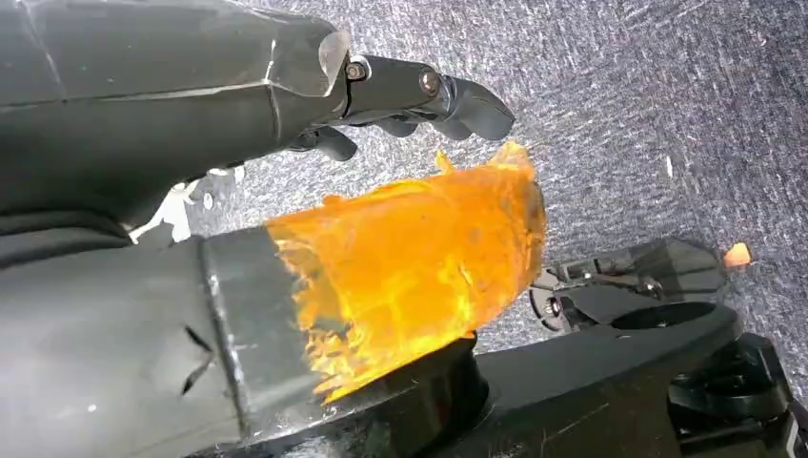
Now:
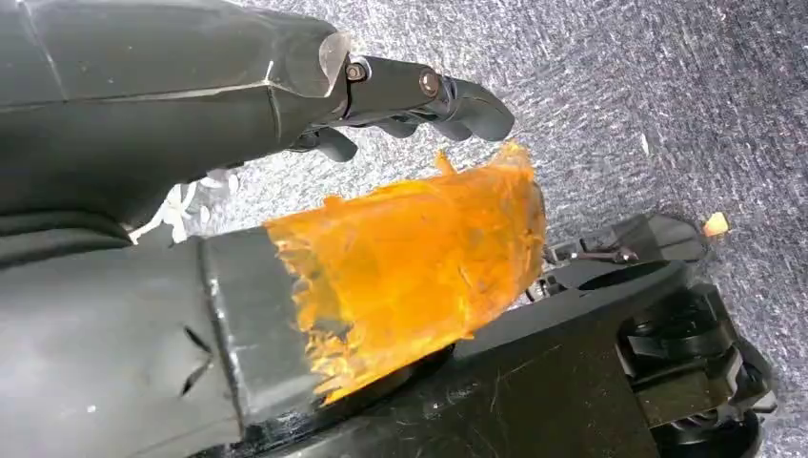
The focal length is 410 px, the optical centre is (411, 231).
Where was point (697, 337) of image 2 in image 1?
[750, 397]
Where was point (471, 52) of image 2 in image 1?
[494, 58]
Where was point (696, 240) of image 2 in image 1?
[715, 270]
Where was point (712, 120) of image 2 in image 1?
[742, 148]
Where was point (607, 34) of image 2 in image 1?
[638, 51]
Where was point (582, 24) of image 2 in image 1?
[613, 38]
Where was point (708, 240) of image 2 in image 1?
[728, 271]
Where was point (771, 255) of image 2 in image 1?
[793, 291]
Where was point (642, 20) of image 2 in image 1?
[677, 39]
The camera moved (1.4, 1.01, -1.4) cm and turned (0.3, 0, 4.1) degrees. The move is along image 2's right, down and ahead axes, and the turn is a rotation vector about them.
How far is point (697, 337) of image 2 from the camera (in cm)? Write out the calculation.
In image 1: (750, 397)
Lens distortion: small
Without the rotation = (750, 397) rotated by (-0.3, 0, -4.1) degrees = (762, 375)
Disparity in x = 762 − 697 = 65 px
Pixels from centre = 762 − 411 = 351 px
Depth = (focal length × move right − pixels from centre × move ahead) ÷ disparity = (410 × 1.4 − 351 × (-1.4)) ÷ 65 = (574 − (-491.4)) ÷ 65 = 1065.4 ÷ 65 = 16.4 cm
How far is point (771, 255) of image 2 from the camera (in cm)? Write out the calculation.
In image 1: (793, 291)
Lens distortion: small
Without the rotation = (793, 291) rotated by (-0.3, 0, -4.1) degrees = (797, 266)
Disparity in x = 797 − 771 = 26 px
Pixels from centre = 797 − 411 = 386 px
Depth = (focal length × move right − pixels from centre × move ahead) ÷ disparity = (410 × 1.4 − 386 × (-1.4)) ÷ 26 = (574 − (-540.4)) ÷ 26 = 1114.4 ÷ 26 = 42.9 cm
